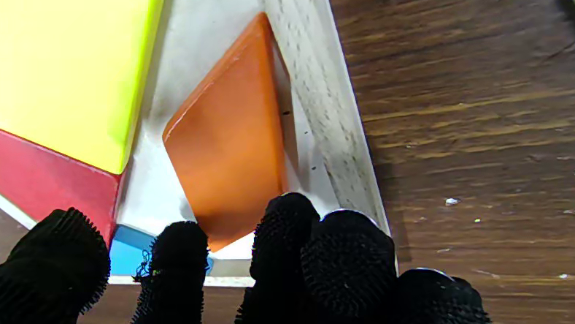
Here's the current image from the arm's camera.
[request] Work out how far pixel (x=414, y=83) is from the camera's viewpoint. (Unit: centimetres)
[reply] Approximately 10.5 centimetres.
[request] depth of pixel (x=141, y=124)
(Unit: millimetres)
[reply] Roughly 121 millimetres.
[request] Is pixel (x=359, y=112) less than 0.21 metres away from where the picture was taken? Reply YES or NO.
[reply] YES.
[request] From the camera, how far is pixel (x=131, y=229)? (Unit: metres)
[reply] It's about 0.173 metres away.
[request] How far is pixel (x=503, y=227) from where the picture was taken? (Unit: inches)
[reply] It's about 5.6 inches away.
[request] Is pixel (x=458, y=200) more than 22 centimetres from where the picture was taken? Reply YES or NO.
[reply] NO.
